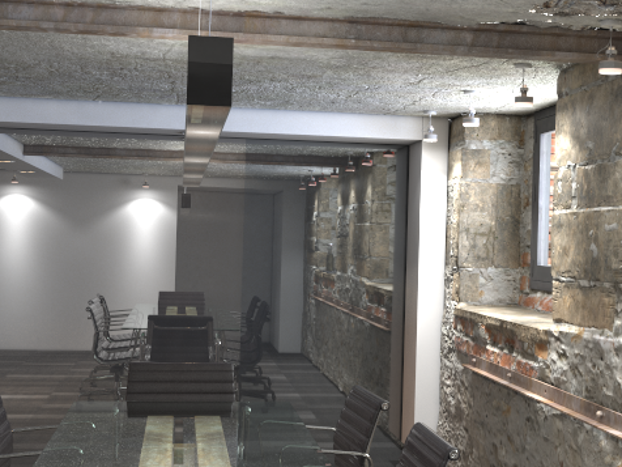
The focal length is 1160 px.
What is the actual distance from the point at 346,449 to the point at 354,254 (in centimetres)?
273

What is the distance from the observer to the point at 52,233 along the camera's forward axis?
6.89 meters

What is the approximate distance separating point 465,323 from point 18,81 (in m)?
2.60

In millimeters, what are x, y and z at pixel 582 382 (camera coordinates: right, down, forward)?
(1034, 568, 4363)

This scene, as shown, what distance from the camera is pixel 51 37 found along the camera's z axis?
4437 millimetres

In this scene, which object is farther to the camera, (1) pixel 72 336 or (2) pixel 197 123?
(1) pixel 72 336

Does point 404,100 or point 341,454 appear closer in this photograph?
point 341,454

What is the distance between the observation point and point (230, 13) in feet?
12.5

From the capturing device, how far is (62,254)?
6891mm

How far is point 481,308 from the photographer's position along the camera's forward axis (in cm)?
625

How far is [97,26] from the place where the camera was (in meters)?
3.73

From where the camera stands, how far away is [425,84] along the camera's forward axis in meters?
5.35

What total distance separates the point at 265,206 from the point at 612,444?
3364 mm

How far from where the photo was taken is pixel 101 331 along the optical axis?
272 inches

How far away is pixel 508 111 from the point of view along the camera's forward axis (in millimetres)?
6344

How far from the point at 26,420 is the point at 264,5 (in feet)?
13.0

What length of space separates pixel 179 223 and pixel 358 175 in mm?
1112

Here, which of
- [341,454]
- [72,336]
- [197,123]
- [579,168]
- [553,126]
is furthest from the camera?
[72,336]

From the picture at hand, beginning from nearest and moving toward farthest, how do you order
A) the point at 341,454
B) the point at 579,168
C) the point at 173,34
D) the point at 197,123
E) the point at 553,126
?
the point at 197,123 < the point at 173,34 < the point at 341,454 < the point at 579,168 < the point at 553,126

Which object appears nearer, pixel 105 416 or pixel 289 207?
pixel 105 416

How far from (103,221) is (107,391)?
1.00m

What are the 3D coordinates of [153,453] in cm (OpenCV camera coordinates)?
(-51, 71, 381)

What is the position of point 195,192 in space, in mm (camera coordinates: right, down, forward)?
(-686, -242, 6978)
